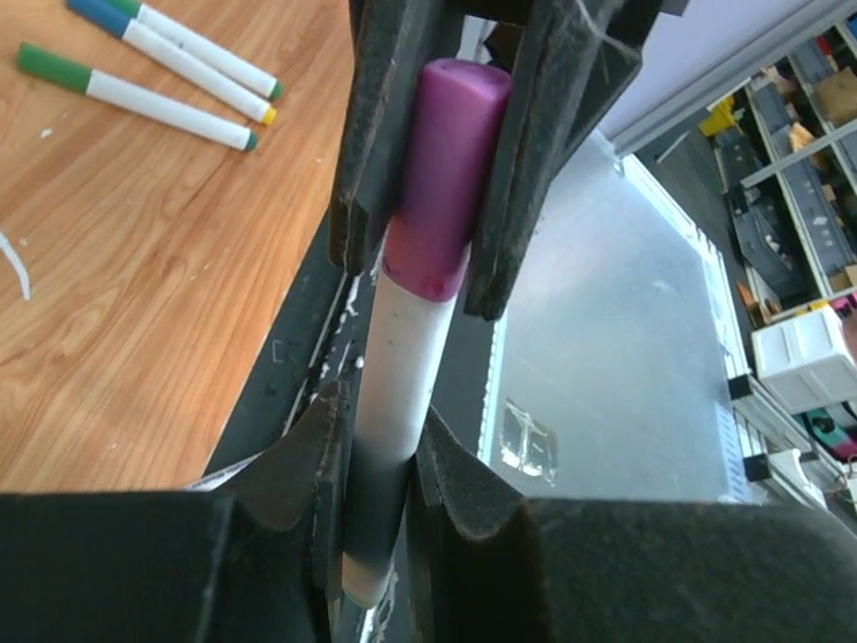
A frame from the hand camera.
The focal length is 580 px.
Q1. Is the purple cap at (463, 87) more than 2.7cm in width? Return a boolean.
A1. false

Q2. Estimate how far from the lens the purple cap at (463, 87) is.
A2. 7.3cm

